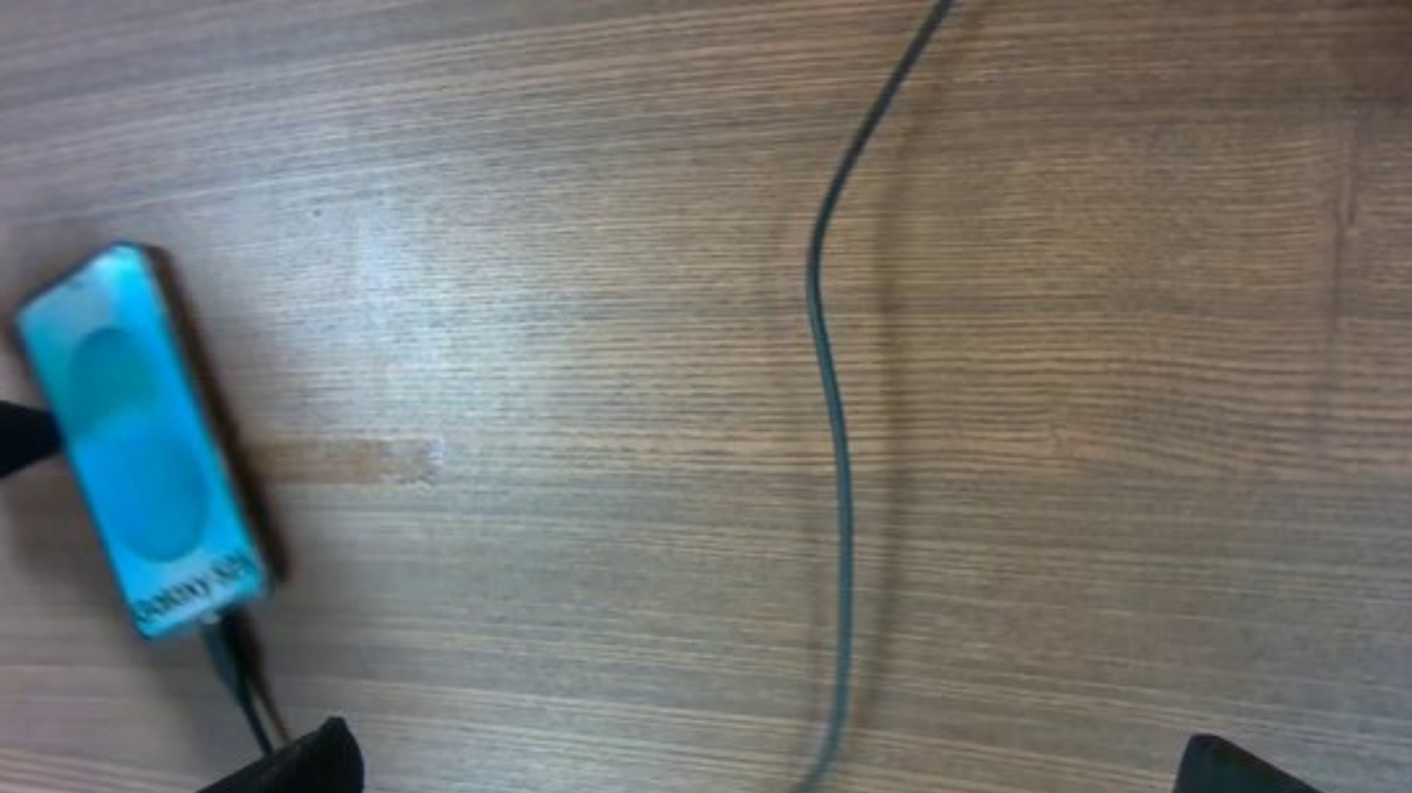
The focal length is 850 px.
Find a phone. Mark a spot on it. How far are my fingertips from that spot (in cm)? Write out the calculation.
Where the fingertips would meet: at (765, 775), depth ~ 9.5 cm
Phone: at (94, 326), depth ~ 32.7 cm
Ahead = object depth - fingertip depth = 32.7 - 9.5 = 23.2 cm
Right of the fingertips ~ -26.3 cm
Down from the fingertips ~ -8.9 cm
Distance = sqrt(ahead**2 + right**2 + down**2) = sqrt(23.2**2 + (-26.3)**2 + (-8.9)**2) = 36.2 cm
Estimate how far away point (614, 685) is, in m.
0.295
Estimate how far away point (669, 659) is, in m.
0.290
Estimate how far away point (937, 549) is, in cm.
26.9
